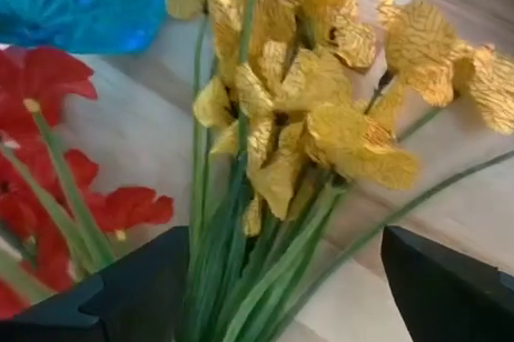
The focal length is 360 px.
Sideways adjustment for the green stem located at <33, 292> (mm)? Digits only. Use signs: + is right. -> -85
In the camera's picture, would you move the gripper up or down to point at the green stem located at <33, 292>? -> down
